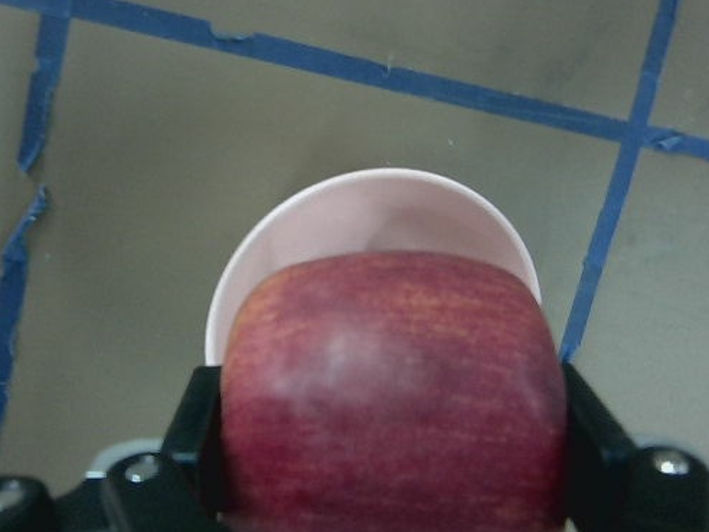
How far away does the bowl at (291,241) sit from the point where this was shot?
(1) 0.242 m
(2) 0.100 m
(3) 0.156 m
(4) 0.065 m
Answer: 1
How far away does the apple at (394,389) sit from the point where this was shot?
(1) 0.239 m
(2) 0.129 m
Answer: 2
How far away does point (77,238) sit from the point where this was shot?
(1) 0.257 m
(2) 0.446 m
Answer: 1
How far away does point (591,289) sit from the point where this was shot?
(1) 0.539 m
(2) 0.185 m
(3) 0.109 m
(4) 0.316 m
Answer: 4
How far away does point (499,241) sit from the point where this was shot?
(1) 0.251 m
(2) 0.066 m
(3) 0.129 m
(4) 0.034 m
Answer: 1
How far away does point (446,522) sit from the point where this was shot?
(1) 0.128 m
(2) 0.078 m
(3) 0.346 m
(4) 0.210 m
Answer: 1
